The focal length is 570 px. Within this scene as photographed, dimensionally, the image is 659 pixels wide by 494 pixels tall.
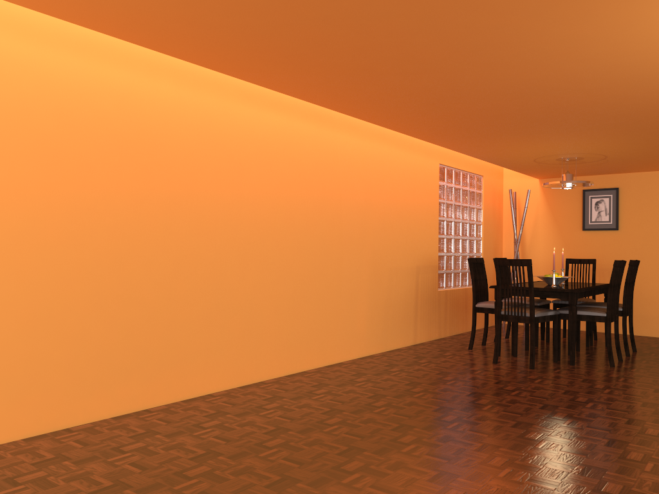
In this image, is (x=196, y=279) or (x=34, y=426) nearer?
(x=34, y=426)

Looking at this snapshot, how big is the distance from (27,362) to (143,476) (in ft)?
2.75

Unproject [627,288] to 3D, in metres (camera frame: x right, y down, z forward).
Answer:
(2.48, 0.35, 4.75)

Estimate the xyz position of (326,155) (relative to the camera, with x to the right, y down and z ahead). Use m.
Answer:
(-0.02, -0.67, 4.17)

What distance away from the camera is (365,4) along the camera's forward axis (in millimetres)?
2030

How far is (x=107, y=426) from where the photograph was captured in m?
2.68

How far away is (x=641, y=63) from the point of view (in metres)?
2.61

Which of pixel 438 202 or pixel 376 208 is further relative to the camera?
pixel 438 202

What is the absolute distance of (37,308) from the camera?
2.54 m

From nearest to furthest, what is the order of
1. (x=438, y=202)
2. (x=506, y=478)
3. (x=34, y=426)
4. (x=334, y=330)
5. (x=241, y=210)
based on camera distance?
1. (x=506, y=478)
2. (x=34, y=426)
3. (x=241, y=210)
4. (x=334, y=330)
5. (x=438, y=202)

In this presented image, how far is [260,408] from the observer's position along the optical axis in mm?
3018

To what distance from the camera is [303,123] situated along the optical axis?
13.0 ft

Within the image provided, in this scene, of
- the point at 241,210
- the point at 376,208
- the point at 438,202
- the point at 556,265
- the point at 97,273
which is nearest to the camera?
the point at 97,273

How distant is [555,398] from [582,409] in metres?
0.24

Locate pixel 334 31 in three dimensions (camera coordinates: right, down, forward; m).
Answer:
(0.02, -0.86, 2.27)

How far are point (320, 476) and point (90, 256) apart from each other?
151 centimetres

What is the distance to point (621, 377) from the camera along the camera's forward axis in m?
3.89

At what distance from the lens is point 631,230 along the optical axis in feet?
19.8

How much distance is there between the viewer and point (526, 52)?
2488mm

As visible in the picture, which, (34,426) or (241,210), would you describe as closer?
(34,426)

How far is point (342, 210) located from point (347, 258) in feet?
1.24

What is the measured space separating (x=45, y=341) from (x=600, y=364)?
384 cm

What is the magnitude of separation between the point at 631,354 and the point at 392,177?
2504 millimetres
